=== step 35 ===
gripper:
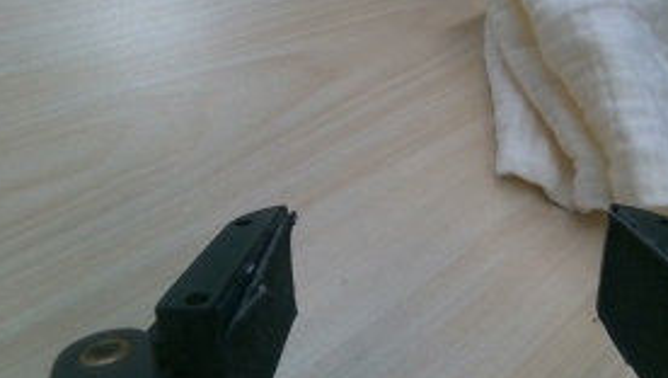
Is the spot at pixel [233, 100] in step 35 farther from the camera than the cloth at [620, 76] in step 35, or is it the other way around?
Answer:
the spot at pixel [233, 100] in step 35
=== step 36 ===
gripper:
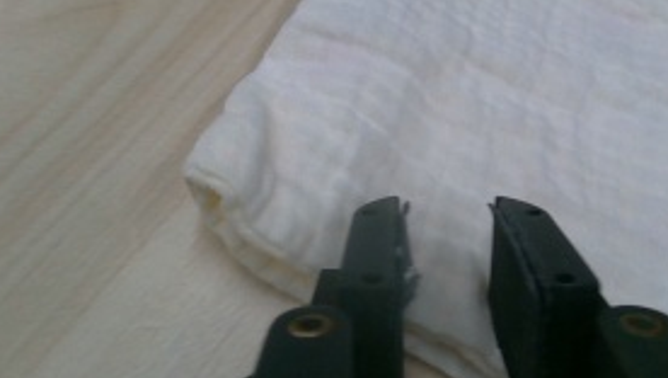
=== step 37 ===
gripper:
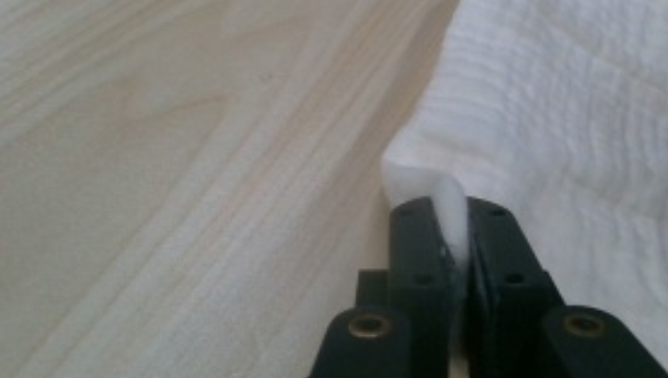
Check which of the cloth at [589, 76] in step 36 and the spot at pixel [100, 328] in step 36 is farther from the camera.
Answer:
the cloth at [589, 76] in step 36
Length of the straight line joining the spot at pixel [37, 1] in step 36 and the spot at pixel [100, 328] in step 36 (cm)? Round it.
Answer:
9 centimeters
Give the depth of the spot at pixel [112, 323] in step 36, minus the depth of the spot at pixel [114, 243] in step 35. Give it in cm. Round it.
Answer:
-6 centimeters
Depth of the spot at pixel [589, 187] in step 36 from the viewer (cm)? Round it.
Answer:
13 centimeters
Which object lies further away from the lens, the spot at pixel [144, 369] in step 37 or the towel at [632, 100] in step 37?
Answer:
the towel at [632, 100] in step 37
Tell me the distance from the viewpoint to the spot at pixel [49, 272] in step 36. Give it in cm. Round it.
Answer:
11 centimeters
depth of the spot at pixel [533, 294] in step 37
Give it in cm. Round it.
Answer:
7 centimeters
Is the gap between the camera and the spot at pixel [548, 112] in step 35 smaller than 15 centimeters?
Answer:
no
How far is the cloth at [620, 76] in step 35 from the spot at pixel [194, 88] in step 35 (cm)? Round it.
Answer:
16 centimeters
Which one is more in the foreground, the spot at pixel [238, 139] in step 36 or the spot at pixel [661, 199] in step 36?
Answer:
the spot at pixel [238, 139] in step 36
